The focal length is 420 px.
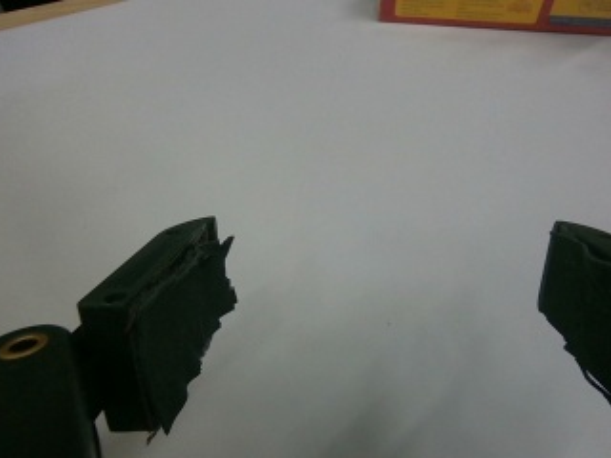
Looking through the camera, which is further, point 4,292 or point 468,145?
point 468,145

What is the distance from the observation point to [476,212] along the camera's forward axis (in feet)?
0.676

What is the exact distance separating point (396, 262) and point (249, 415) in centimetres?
8.9

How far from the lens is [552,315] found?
8.7 cm

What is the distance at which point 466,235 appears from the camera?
0.644 feet

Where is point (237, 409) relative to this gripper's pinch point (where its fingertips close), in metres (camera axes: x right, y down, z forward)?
(-0.044, 0.056, 0.037)

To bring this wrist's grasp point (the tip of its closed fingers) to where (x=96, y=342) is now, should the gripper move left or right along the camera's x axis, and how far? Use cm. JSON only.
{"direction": "left", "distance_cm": 5.3}

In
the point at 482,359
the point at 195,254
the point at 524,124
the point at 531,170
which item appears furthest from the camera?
the point at 524,124

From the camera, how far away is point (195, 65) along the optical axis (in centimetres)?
31.6

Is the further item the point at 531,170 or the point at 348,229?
the point at 531,170

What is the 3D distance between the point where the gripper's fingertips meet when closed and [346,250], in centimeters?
8.2

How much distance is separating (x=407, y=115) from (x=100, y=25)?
0.912ft

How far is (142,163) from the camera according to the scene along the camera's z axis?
24.2cm

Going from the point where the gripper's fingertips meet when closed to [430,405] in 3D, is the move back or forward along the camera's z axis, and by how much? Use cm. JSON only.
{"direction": "forward", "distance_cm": 3.3}

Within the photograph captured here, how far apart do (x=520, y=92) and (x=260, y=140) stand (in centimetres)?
18.7

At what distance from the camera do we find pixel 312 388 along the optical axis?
0.152 meters

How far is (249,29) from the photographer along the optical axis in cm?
35.7

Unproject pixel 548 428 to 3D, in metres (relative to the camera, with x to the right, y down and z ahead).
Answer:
(0.085, 0.070, 0.137)

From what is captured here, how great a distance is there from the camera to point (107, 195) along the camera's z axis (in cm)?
22.5

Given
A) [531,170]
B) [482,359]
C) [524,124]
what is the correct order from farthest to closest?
[524,124] → [531,170] → [482,359]

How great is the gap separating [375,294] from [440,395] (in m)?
0.048

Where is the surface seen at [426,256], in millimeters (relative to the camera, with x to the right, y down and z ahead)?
(57, 13, 189)

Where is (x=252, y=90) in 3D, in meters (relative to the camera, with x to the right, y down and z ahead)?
(-0.035, -0.096, 0.290)

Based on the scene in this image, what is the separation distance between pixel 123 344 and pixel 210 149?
193 millimetres

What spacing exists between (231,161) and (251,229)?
0.054 metres

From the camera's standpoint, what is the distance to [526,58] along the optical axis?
0.314 m

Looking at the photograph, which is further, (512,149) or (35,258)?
(512,149)
